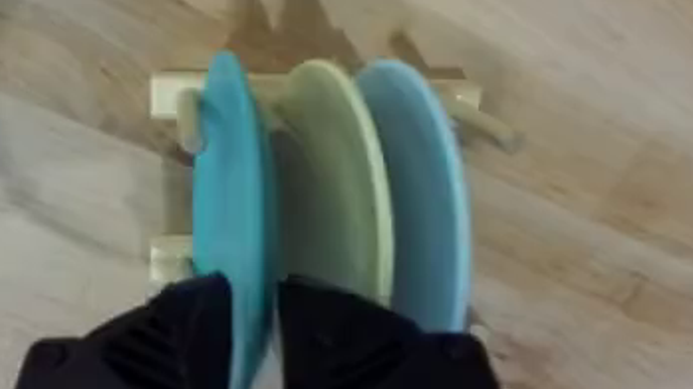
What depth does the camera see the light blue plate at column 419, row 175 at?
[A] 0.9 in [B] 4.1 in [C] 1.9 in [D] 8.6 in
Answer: D
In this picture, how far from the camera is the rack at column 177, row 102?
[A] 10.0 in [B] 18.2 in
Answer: A
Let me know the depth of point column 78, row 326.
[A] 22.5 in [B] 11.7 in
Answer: B
